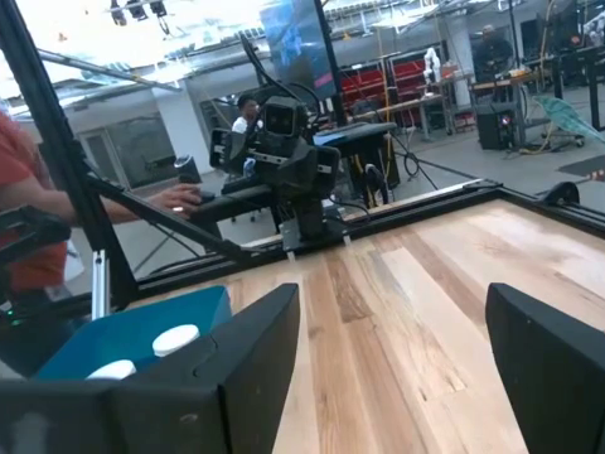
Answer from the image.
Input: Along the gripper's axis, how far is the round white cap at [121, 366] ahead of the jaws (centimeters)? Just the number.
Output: 22.3
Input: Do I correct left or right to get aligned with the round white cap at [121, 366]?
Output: left
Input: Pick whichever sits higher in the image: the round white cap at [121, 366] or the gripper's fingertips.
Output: the gripper's fingertips
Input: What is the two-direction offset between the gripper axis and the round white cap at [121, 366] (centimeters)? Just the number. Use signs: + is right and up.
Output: -22.7, -20.7
